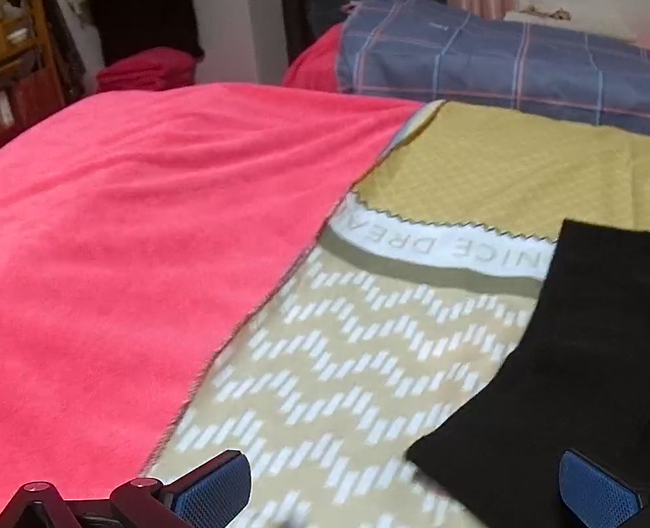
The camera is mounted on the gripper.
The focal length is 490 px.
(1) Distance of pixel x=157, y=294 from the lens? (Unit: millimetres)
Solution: Maybe 305 millimetres.
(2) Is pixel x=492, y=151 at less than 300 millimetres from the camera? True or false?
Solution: False.
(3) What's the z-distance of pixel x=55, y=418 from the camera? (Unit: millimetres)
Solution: Somewhere near 232 millimetres.
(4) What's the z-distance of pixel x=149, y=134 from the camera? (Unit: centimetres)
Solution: 43.8 centimetres from the camera.
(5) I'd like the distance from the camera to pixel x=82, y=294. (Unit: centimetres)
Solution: It's about 28.9 centimetres away.
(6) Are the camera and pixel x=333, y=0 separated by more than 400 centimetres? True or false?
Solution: False.
